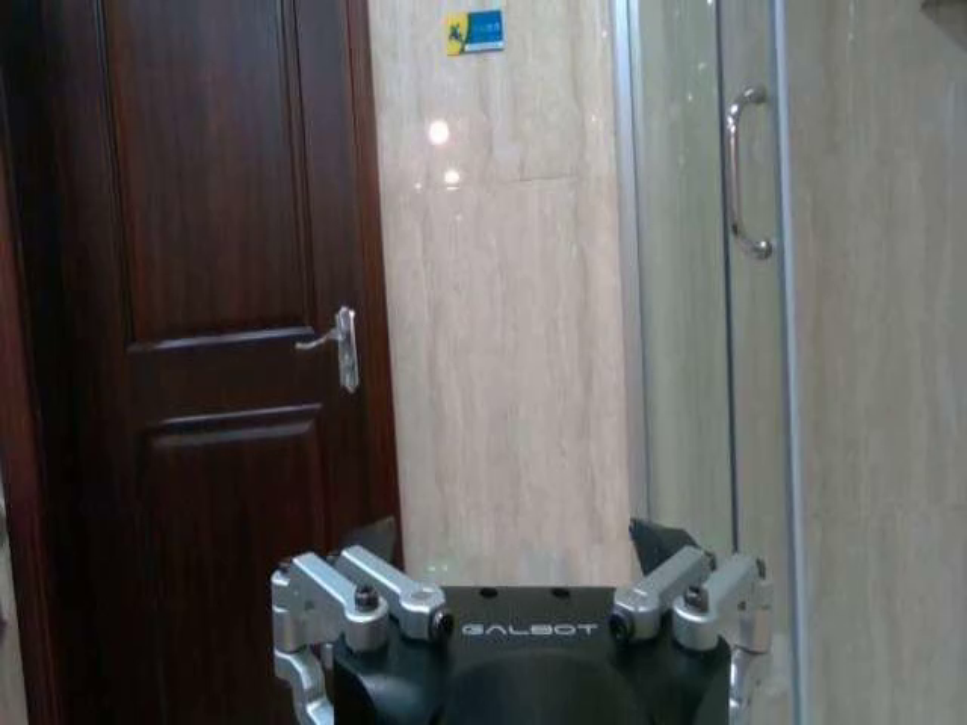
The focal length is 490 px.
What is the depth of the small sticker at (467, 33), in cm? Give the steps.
Physical span ≈ 11.6 cm
Edges: (448, 35), (502, 30)
Span in pixels = √((502 − 448)² + (35 − 30)²) = 54 px
Distance = focal length × physical span / span in pixels = 490 × 11.6 / 54 = 105.3 cm
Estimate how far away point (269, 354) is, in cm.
115.1
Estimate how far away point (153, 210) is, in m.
1.132
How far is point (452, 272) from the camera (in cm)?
106.2
